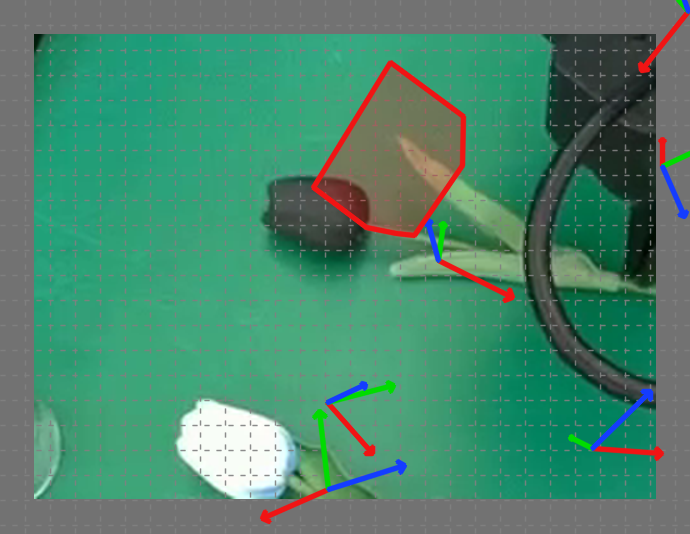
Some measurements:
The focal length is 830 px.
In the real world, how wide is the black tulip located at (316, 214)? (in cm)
About 4.7 cm.
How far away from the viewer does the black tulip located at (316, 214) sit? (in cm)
The camera is 37.5 cm from the black tulip located at (316, 214).
